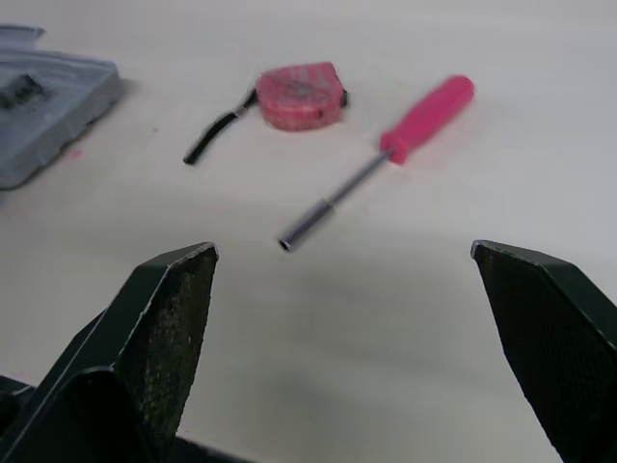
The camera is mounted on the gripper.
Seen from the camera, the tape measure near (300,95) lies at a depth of 25.5 cm.
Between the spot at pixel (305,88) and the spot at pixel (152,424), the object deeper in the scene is the spot at pixel (305,88).
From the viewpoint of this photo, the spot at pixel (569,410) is 6.5 cm away.
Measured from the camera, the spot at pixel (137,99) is 27.9 cm away.
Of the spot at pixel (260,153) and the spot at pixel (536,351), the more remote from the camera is the spot at pixel (260,153).
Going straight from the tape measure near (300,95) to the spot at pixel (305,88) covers 1.0 cm.
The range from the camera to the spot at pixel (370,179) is 22.3 cm.
